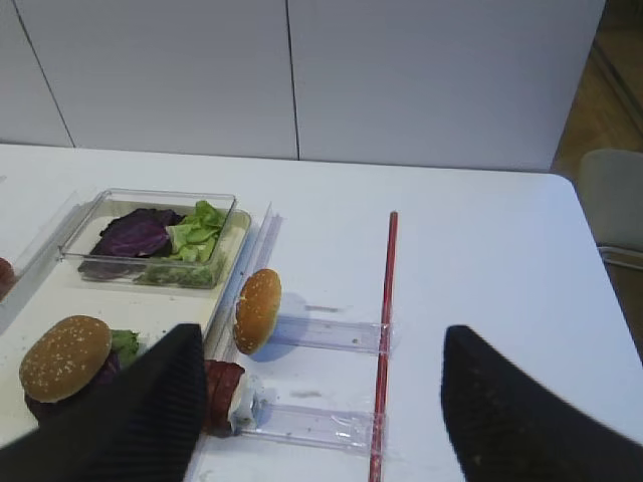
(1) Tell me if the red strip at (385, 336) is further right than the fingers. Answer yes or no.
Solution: yes
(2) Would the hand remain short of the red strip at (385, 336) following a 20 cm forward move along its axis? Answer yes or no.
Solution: yes
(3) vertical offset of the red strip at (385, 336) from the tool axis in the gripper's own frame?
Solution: 24.6 cm down
